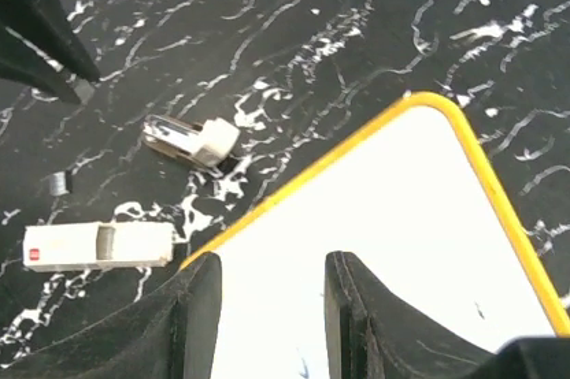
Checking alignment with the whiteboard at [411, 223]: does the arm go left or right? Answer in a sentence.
The lateral correction needed for the whiteboard at [411, 223] is to the right.
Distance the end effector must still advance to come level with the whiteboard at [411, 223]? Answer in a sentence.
The forward distance from the fingertips along the tool axis to the whiteboard at [411, 223] is 5.7 cm.
